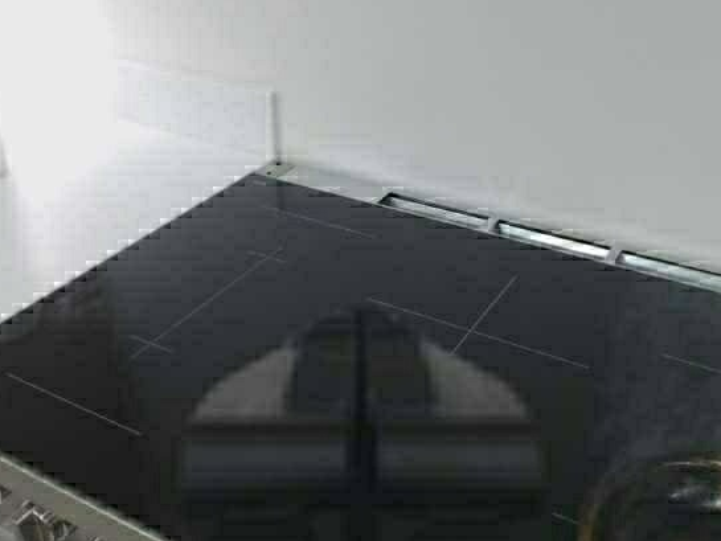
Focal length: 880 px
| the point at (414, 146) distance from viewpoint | 37 in |
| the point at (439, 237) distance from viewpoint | 36 in |
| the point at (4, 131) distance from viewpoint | 43 in |
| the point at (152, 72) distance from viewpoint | 42 in |
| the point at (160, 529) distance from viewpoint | 23 in |
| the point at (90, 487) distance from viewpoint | 24 in |
